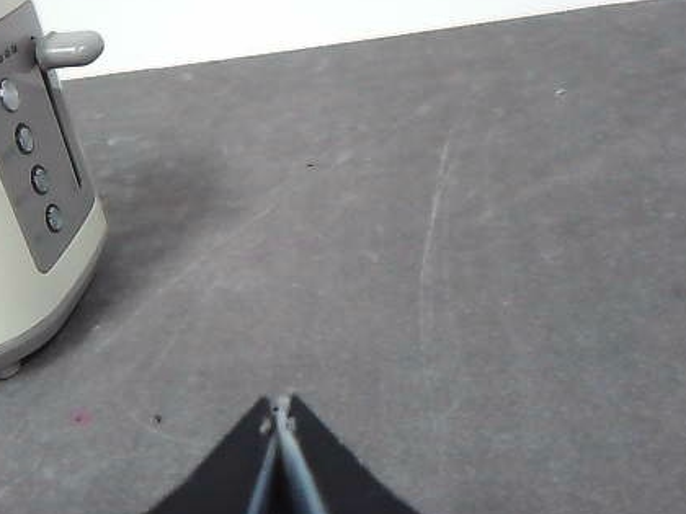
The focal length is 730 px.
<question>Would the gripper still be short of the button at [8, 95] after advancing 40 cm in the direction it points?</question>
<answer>No.</answer>
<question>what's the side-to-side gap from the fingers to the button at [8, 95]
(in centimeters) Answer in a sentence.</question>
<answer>The lateral shift required before the jaws line up with the button at [8, 95] is 12.2 cm left.</answer>
